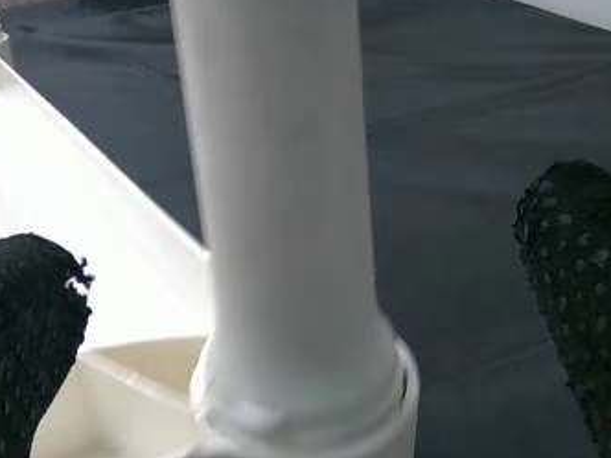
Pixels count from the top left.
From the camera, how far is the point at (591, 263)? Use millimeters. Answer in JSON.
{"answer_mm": 84}
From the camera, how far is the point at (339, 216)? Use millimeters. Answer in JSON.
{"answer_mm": 141}
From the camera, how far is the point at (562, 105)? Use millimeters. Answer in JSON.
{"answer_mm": 407}
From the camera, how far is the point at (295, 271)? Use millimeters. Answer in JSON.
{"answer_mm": 142}
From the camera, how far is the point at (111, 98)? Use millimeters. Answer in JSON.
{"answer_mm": 451}
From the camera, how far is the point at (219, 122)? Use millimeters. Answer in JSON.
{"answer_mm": 131}
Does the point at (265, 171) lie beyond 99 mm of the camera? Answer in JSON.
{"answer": true}
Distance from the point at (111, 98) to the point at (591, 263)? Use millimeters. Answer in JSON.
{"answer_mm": 406}
